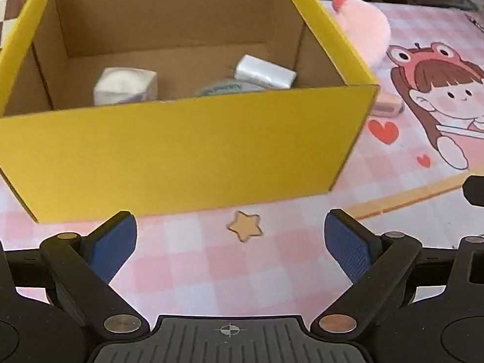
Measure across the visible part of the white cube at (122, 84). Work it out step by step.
True size ≈ 5.8 cm
Edges: (94, 87), (157, 82)
Apparent size = √((157 − 94)² + (87 − 82)²) = 63 px
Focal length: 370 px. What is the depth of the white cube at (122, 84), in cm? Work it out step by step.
Depth = focal length × true size / apparent size = 370 × 5.8 / 63 = 34.1 cm
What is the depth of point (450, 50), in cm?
47.4
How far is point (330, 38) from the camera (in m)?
0.255
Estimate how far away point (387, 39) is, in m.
0.369
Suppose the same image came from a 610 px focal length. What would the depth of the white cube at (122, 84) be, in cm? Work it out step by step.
Depth = focal length × true size / apparent size = 610 × 5.8 / 63 = 56.2 cm
